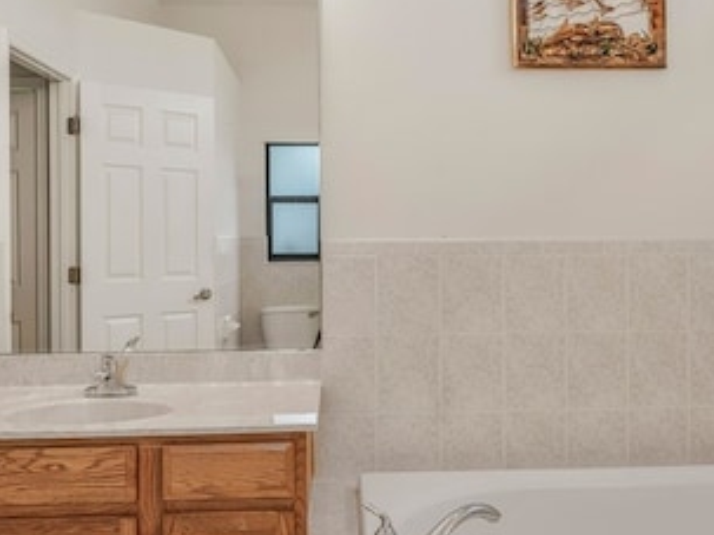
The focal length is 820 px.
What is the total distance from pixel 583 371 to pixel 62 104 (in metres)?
1.74

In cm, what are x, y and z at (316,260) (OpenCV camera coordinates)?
(-12, -2, 244)

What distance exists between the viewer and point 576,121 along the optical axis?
2.41 metres

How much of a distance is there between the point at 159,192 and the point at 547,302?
1207 mm

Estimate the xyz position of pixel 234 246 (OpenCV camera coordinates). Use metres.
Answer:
(-0.36, -0.07, 2.43)

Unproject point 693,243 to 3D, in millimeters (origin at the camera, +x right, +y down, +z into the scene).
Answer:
(1021, -73, 2436)

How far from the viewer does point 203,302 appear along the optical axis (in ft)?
8.05

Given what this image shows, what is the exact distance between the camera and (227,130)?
2.43 meters

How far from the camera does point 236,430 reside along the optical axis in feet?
6.44

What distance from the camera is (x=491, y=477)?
2321mm

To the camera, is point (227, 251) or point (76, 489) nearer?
point (76, 489)

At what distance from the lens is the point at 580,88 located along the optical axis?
241 centimetres

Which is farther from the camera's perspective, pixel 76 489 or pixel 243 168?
pixel 243 168

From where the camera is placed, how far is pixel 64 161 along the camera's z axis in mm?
2463

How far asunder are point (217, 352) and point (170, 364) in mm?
143

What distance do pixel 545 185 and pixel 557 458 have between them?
2.69 feet

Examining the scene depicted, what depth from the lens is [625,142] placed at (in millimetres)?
2417

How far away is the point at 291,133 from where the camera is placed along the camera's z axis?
2407 mm

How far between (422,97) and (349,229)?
0.45 m

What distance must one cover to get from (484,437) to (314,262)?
28.5 inches

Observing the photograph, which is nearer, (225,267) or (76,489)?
(76,489)
